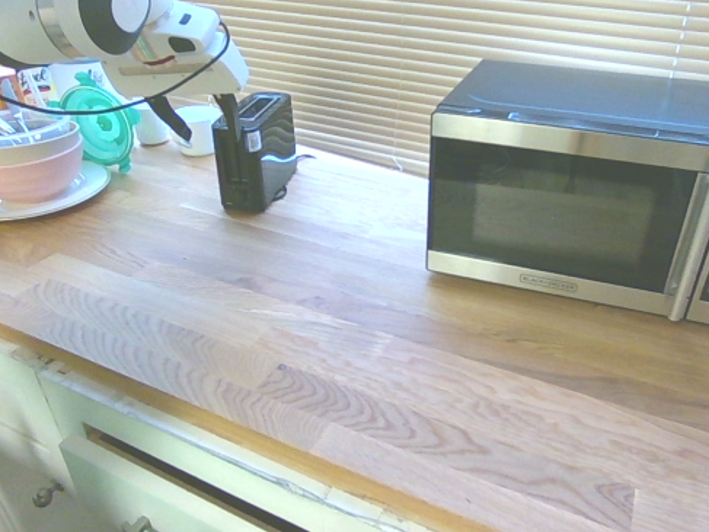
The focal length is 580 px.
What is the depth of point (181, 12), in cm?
72.6
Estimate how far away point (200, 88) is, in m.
0.793
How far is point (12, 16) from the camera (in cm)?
59.6
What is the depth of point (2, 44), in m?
0.615
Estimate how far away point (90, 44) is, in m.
0.607
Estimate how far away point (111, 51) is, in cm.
62.4
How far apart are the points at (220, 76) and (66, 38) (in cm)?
19.9
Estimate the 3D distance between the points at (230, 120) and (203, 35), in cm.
15.5
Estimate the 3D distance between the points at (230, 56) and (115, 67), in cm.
17.1
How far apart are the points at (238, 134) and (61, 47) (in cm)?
28.5
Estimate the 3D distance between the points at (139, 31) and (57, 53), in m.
0.087
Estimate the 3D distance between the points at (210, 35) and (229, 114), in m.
0.136
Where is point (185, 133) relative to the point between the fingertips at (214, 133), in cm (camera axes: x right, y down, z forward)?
-4.3, 0.1, -0.4
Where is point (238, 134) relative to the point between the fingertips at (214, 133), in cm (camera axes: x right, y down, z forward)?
4.2, 0.6, -2.3
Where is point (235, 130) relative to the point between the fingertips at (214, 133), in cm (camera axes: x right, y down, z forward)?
4.0, 0.1, -3.0
